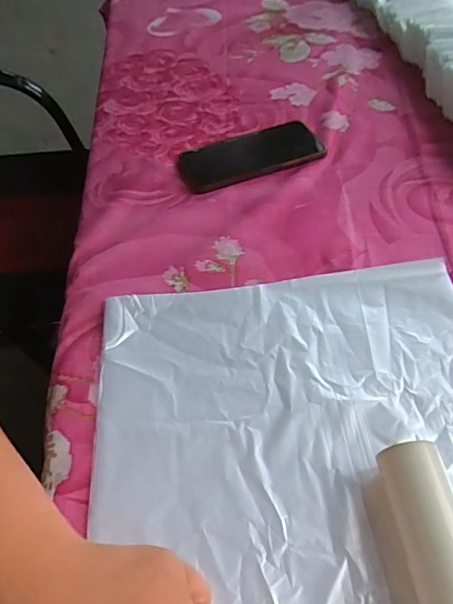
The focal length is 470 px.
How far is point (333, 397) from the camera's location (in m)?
0.358

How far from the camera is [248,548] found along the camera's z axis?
30.0cm

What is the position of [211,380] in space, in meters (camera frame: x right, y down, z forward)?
(-0.012, 0.063, 0.377)

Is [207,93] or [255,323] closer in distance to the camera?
[255,323]

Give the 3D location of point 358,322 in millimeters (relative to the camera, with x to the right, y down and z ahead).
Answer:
(113, 17, 401)

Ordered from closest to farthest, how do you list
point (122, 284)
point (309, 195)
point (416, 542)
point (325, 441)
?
point (416, 542), point (325, 441), point (122, 284), point (309, 195)

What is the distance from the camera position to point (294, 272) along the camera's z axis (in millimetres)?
435

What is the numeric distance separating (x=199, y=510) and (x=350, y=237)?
0.943 feet

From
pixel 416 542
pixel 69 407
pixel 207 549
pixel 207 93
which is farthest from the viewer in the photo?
pixel 207 93

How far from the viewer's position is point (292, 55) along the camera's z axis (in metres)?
0.669

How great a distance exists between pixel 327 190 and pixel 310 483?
314 mm

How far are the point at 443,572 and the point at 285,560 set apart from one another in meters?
0.090

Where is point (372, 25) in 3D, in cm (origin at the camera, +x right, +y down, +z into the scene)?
(21.2, -40.0, 68.0)

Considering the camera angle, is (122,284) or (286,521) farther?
(122,284)

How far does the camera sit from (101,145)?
0.601 meters

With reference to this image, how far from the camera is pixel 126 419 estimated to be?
0.359 metres

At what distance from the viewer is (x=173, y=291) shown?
0.432 m

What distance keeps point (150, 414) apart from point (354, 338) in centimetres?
17.7

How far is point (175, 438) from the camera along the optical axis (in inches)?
13.73

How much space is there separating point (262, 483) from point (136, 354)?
0.482 ft

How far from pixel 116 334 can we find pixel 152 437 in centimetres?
10.0

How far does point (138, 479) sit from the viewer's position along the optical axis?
0.329 metres
